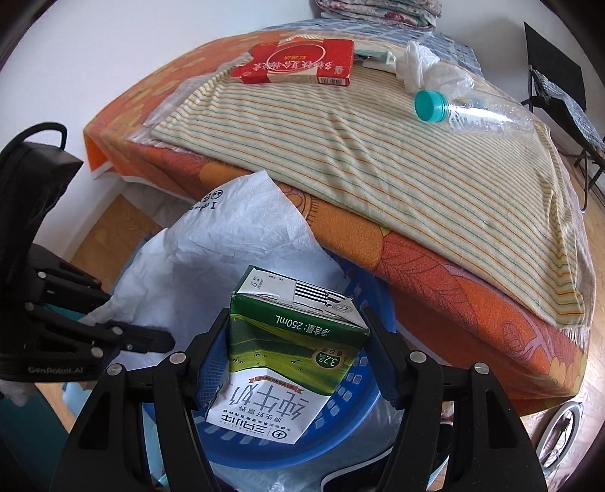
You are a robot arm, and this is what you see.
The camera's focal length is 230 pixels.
- Tell me the distance between the camera and the bed at pixel (435, 280). Roughly is fine.
- 125 mm
- Please report the distance between the lens and the teal cap at pixel (431, 106). Roughly is fine.
- 148 mm
- What's the range from the camera to pixel (379, 367)? Roughly is fine.
- 80 mm
- Could you tell me how far apart the teal cap at pixel (431, 106) and the red box at pixel (299, 63) really are? Roughly is fine.
- 160 mm
- Which has more distance from the camera: the striped cloth at pixel (359, 151) or the carton at pixel (287, 360)?
- the striped cloth
- Give the depth of pixel (257, 285) relative to the camera. Roughly is fine.
- 100 mm
- Pixel (407, 78) closer than the bag at pixel (212, 273)? (Y/N)
- N
- the basket at pixel (340, 428) vs the red box at pixel (299, 63), which is further away
- the red box
